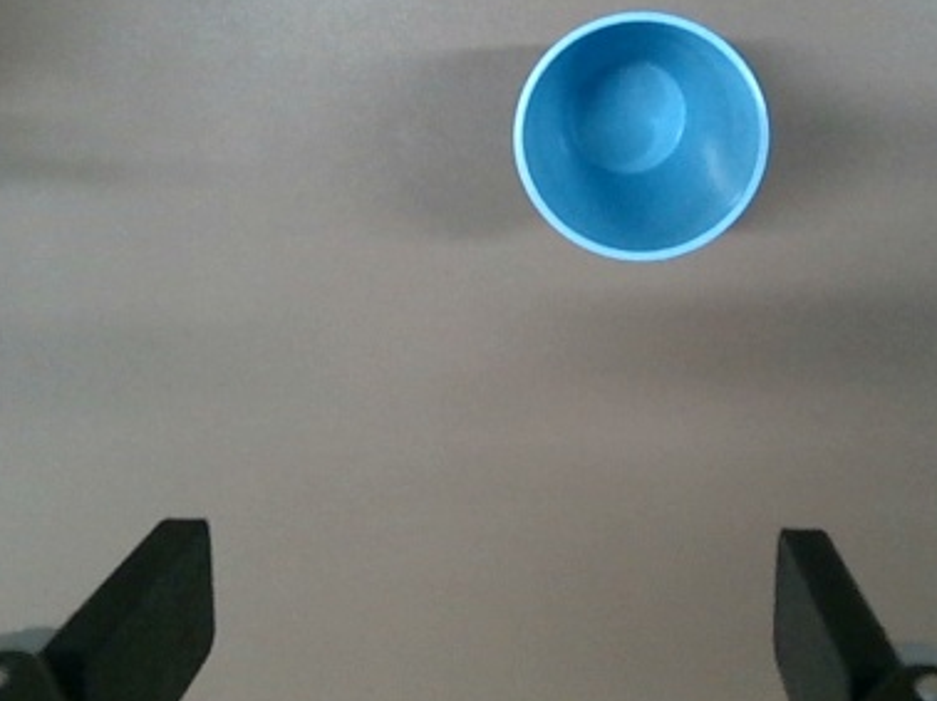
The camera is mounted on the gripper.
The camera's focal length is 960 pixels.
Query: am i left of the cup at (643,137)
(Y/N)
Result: Y
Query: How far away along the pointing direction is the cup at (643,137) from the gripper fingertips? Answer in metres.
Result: 0.248 metres
